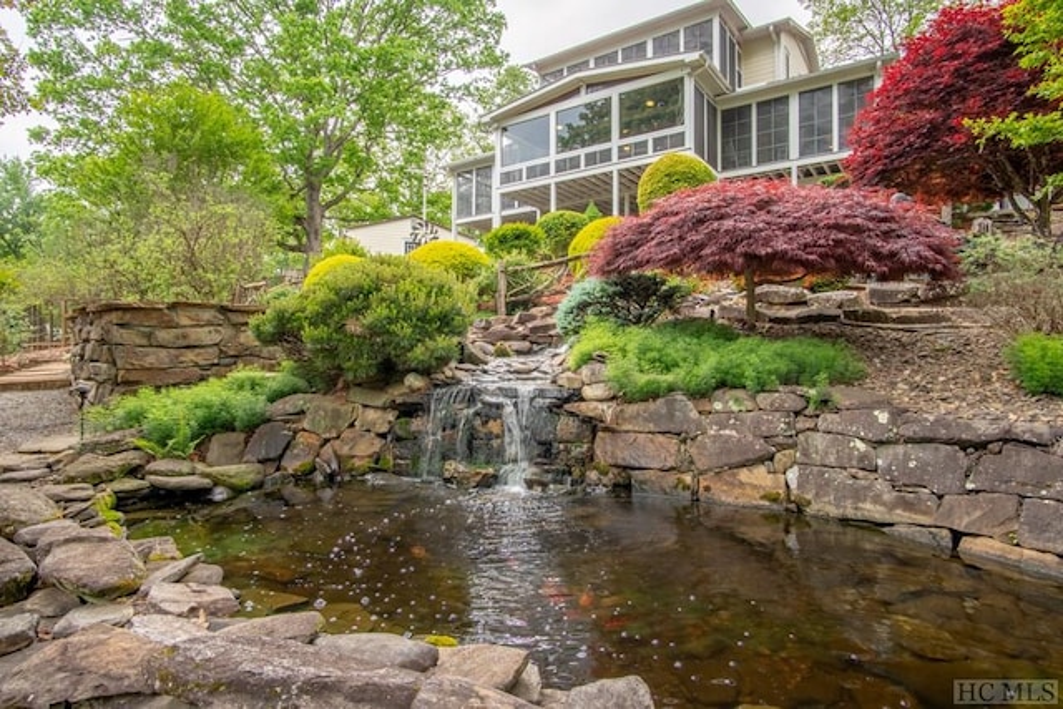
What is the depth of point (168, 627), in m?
2.49
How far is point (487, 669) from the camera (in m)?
2.34
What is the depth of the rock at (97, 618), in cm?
256.1
